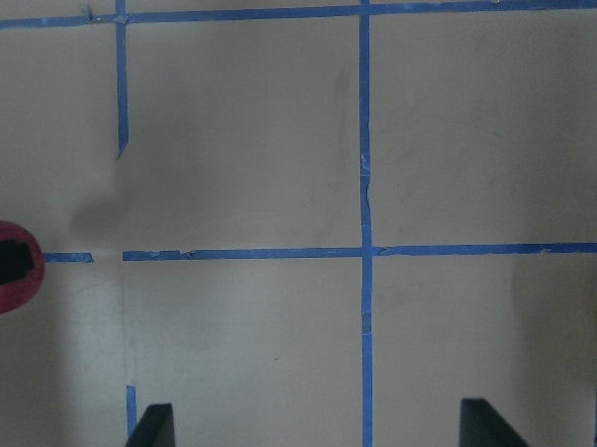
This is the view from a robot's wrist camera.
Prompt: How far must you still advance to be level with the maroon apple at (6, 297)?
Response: ~24.0 centimetres

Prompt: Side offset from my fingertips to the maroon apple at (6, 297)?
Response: Left 24.6 centimetres

